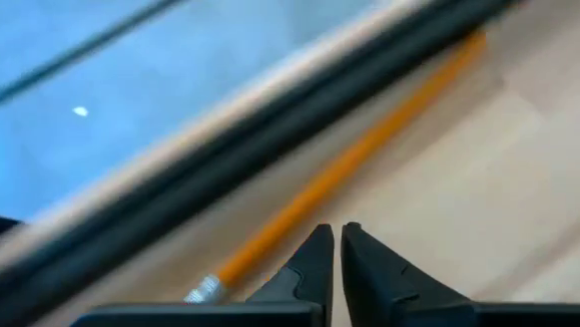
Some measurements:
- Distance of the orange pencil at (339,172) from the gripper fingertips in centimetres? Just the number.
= 3.3
